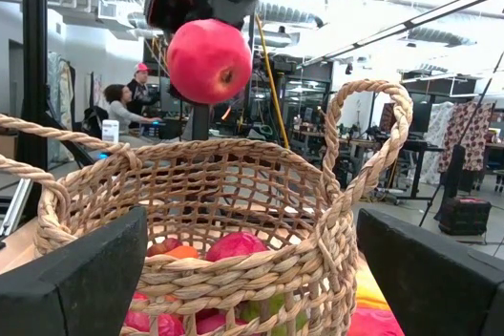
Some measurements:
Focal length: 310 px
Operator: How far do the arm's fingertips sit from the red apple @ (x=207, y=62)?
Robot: roughly 17.1 centimeters
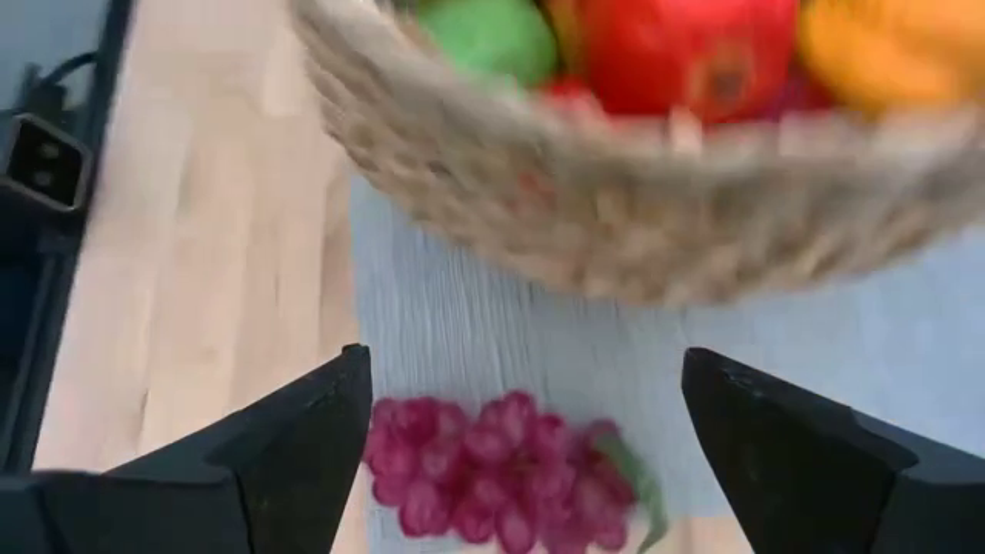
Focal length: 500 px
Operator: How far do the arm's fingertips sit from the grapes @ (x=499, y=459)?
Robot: roughly 11.6 centimeters
